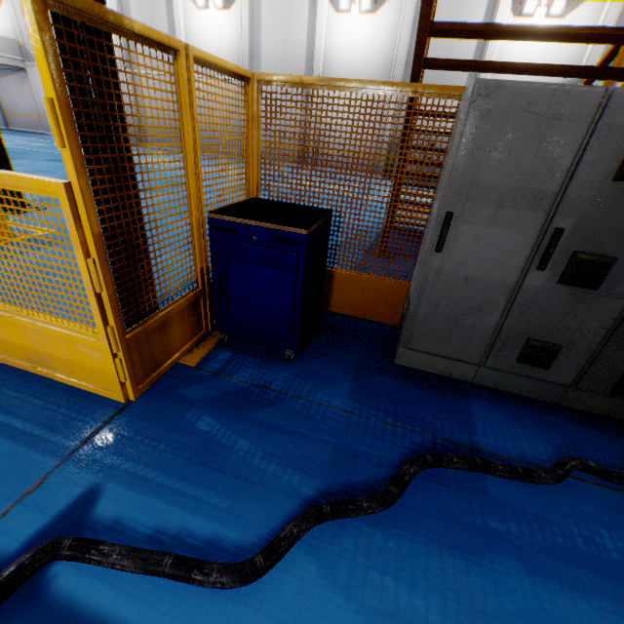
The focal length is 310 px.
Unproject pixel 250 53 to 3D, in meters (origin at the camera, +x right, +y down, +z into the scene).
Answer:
(-3.29, -13.75, 16.58)

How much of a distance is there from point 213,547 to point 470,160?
106 inches

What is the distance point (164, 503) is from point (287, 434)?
0.81 meters

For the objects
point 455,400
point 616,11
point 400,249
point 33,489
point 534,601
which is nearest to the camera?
point 534,601

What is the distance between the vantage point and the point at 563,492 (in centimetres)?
198

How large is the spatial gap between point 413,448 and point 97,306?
7.34 feet

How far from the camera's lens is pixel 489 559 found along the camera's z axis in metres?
1.62

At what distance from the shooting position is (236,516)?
1.68 m

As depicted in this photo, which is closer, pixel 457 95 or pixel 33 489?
pixel 33 489

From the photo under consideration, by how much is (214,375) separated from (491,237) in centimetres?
237

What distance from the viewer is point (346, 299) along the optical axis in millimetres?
3637

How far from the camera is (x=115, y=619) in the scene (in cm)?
130

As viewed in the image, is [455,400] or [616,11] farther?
[616,11]

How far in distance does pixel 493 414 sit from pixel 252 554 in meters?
2.04

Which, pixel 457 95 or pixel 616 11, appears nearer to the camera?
pixel 457 95

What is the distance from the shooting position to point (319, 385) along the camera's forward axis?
2.61 m

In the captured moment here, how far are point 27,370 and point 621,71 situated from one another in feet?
18.8

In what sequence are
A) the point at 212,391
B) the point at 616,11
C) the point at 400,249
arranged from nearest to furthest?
the point at 212,391 → the point at 400,249 → the point at 616,11

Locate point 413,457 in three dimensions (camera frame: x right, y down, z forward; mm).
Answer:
(661, 945, 2023)

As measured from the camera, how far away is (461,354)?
2.70 meters

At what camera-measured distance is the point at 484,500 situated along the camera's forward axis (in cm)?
188

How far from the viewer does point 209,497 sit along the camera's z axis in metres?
1.75

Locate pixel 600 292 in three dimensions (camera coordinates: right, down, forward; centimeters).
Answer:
(202, -13, 219)
